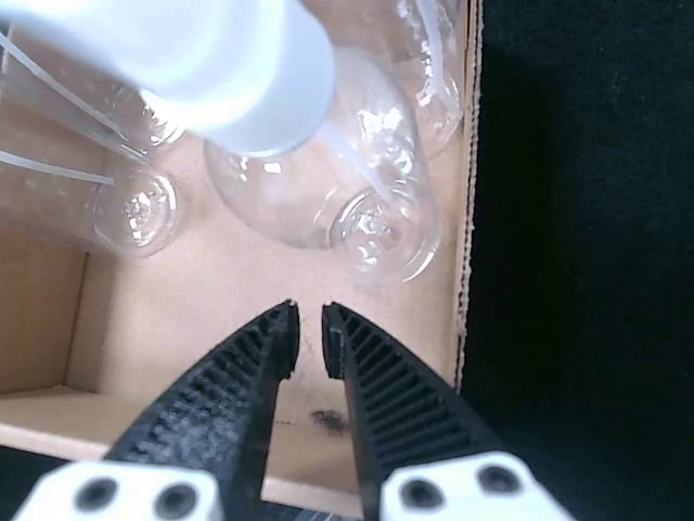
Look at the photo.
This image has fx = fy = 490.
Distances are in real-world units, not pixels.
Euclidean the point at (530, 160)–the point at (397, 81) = 5cm
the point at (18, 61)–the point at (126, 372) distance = 12cm
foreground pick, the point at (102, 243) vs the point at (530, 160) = the point at (530, 160)
